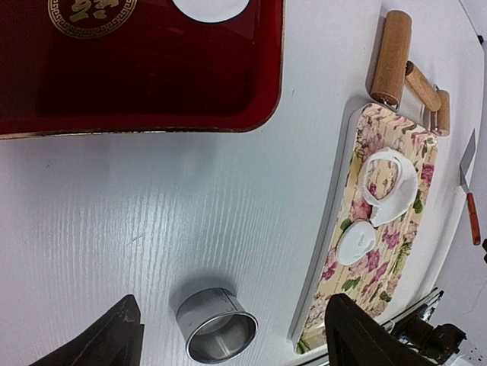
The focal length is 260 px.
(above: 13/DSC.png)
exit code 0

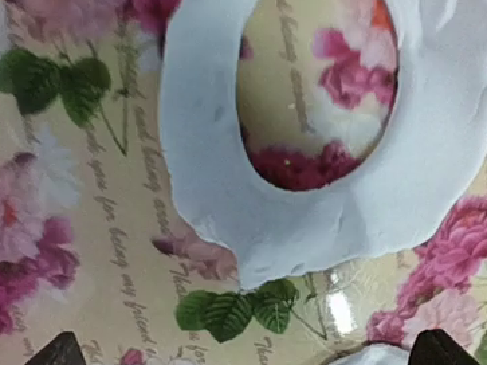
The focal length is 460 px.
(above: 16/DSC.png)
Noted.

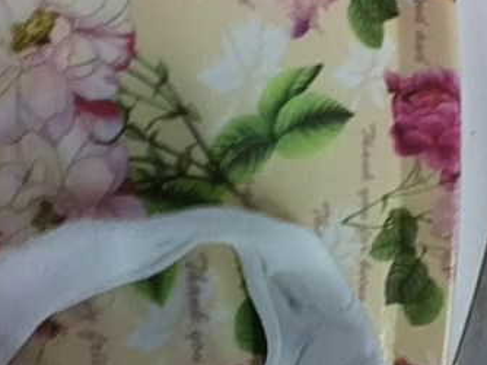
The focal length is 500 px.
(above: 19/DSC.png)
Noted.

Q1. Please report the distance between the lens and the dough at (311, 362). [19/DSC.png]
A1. The depth is 4.8 inches.

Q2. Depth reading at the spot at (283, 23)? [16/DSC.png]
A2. Approximately 4.7 inches.

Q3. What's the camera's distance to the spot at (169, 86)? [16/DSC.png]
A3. Its depth is about 4.7 inches.

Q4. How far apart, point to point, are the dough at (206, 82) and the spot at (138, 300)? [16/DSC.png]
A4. I get 2.7 inches.

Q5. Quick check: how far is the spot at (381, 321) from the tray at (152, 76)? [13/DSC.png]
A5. The distance is about 21.1 inches.

